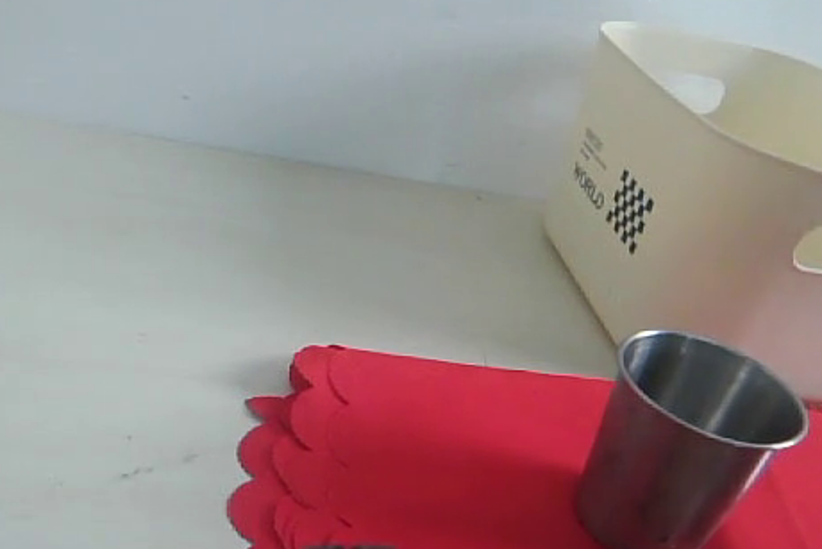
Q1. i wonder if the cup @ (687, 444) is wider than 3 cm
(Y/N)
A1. Y.

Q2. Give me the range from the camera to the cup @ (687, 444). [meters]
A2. About 0.329 m from the camera.

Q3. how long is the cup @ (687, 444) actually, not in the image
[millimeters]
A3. Looks like 97 mm.

